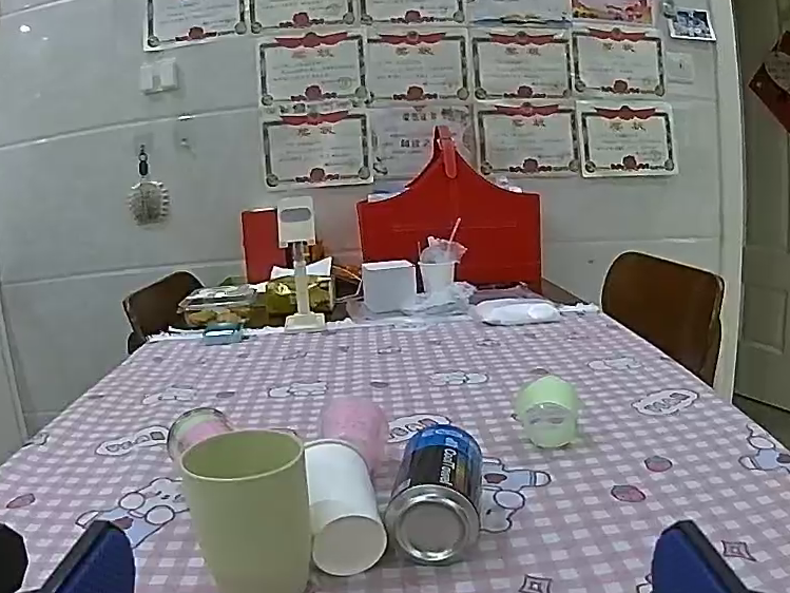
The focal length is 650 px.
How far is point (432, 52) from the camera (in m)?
1.557
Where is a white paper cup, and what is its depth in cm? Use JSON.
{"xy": [349, 540], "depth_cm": 42.9}
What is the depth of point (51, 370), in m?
1.734
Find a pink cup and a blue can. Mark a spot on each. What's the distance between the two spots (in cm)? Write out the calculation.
Pink cup: pixel (354, 421), depth ~ 58.2 cm
Blue can: pixel (437, 488), depth ~ 42.8 cm
Gap across the image ~ 6.9 cm
Depth gap = 58.2 - 42.8 = 15.4 cm
Straight-line distance = sqrt(gap across the image**2 + depth gap**2) = sqrt(6.9**2 + 15.4**2) = 16.9 cm
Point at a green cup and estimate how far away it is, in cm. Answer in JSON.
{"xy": [244, 483], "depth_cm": 36.0}
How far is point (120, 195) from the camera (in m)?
1.621
